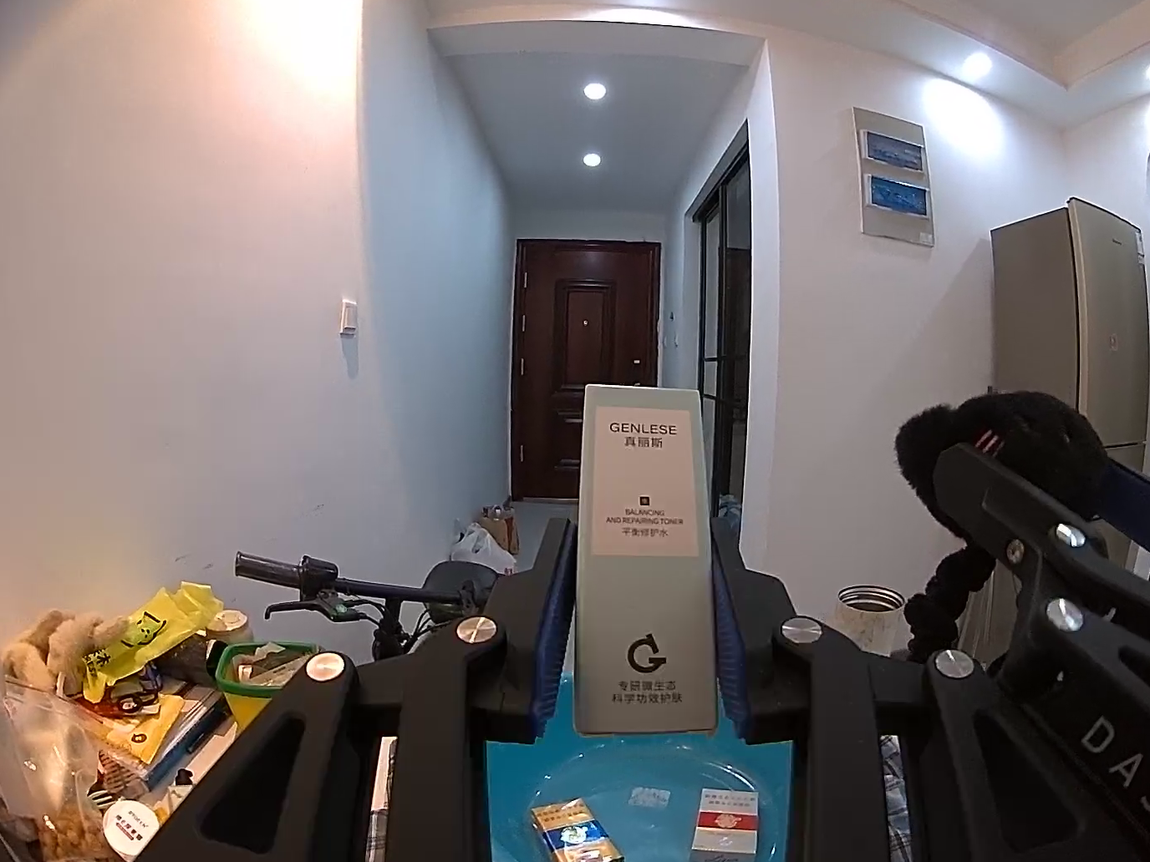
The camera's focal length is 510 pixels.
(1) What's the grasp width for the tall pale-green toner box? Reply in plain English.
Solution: Around 1.0 inches across.
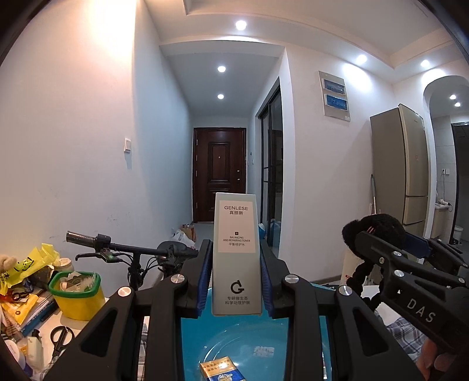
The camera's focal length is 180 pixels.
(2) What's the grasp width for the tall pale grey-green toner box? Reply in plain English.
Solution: Around 1.1 inches across.
